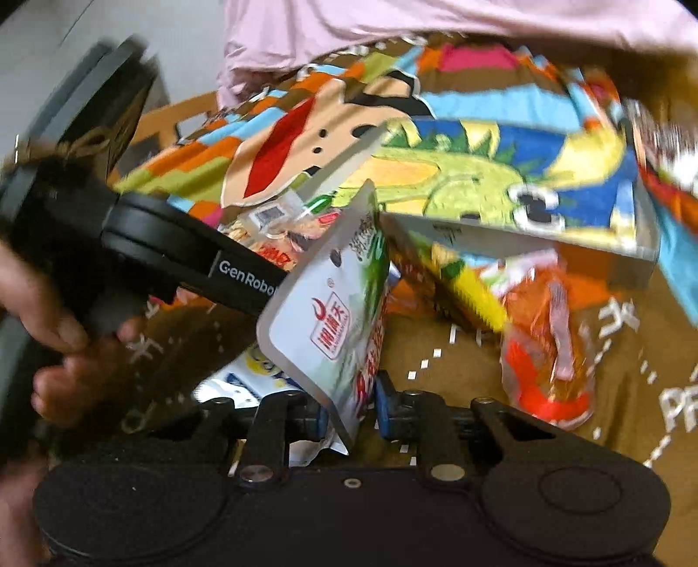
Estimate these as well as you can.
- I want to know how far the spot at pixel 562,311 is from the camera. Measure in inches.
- 6.2 inches
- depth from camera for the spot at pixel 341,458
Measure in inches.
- 5.6 inches
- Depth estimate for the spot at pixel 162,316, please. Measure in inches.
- 9.5 inches
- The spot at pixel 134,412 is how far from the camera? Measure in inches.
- 6.0 inches
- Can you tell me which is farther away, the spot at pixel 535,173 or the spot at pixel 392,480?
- the spot at pixel 535,173
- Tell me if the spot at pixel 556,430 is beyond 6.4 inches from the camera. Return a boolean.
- false
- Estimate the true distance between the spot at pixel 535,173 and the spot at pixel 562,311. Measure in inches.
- 9.5 inches
